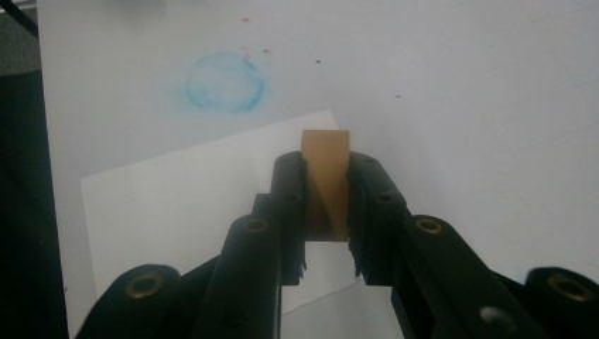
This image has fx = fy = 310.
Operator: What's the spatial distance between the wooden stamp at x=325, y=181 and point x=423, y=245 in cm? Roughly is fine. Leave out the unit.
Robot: 4
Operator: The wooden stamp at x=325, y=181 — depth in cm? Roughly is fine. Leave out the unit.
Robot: 10
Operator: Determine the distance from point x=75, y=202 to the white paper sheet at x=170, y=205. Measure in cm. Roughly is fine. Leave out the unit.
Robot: 5
